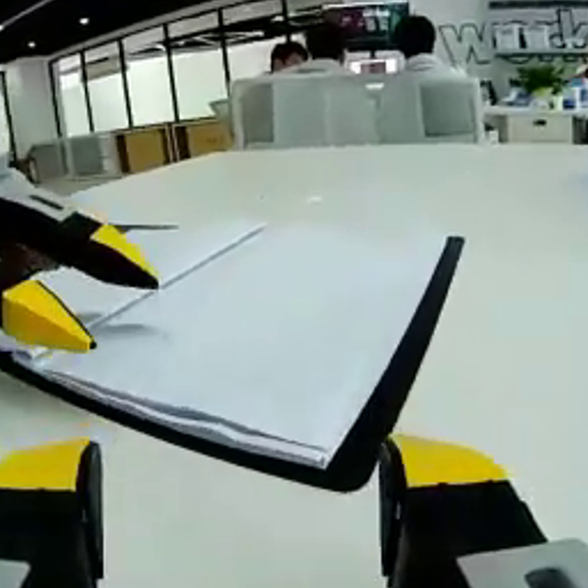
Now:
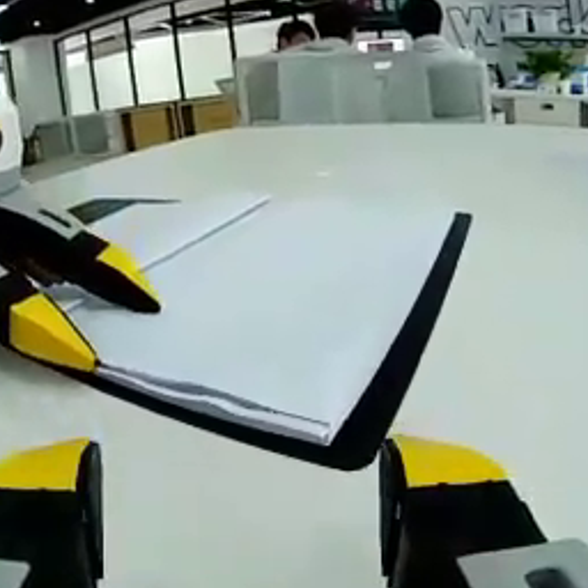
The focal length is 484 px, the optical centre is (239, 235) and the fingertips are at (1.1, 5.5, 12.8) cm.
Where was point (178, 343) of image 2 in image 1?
[178, 368]
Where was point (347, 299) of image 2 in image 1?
[343, 324]
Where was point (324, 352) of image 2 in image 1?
[320, 378]
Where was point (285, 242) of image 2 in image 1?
[281, 268]
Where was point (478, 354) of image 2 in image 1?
[471, 375]
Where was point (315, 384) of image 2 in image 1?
[312, 410]
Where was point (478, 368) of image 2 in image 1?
[470, 388]
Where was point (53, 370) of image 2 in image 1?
[55, 395]
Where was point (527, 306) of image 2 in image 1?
[518, 326]
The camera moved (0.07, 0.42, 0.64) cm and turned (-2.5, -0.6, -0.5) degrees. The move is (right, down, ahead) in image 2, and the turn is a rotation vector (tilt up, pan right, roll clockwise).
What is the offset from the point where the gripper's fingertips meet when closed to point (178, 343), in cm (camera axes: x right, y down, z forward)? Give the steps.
Match in image 1: (178, 368)
Lens distortion: small
With the camera's turn undone = (178, 368) rotated by (2.5, 0.6, 0.5) degrees = (183, 345)
Shift in x = 183 - 178 = 5 px, too small to triangulate
Depth ~ 24.4 cm
Right of the camera = (x - centre x) * depth / focal length = (178 - 239) * 24.4 / 484 = -3.1 cm
Down from the camera = (y - centre y) * depth / focal length = (343 - 235) * 24.4 / 484 = 5.4 cm
From the fingertips = (right, down, depth) - fingertips = (-3.1, 5.4, 24.4) - (1.1, 5.5, 12.8) = (-4.2, -0.1, 11.6) cm
Would the fingertips close on that exact spot? no
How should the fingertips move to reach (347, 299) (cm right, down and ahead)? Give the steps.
Match in image 1: (343, 324)
Lens distortion: small
With the camera's turn undone = (343, 324) rotated by (2.5, 0.6, 0.5) degrees = (347, 303)
Shift in y = 303 - 299 = 4 px, too small to triangulate
Depth ~ 27.4 cm
Right of the camera ~ 6.3 cm
Down from the camera ~ 3.7 cm
From the fingertips = (right, down, depth) - fingertips = (6.3, 3.7, 27.4) - (1.1, 5.5, 12.8) = (5.2, -1.8, 14.6) cm
Would the fingertips close on that exact spot? no
